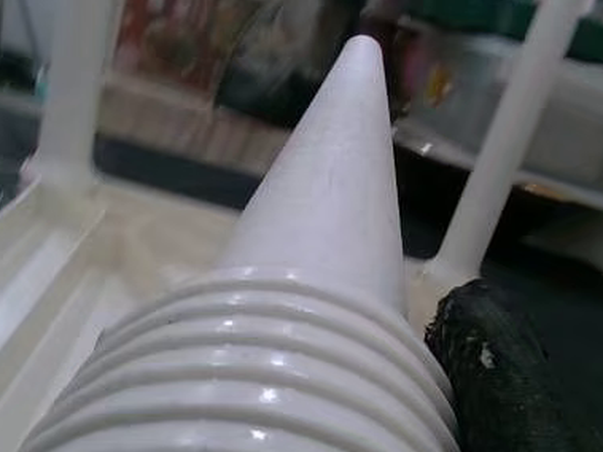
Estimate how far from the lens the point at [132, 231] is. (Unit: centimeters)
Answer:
44.0 centimeters.
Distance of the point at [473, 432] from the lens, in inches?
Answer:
2.5 inches.
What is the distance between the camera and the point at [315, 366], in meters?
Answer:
0.061 meters.
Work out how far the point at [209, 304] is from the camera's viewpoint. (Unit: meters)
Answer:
0.068 meters.
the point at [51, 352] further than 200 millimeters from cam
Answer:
Yes.
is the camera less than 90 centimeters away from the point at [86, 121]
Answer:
Yes.
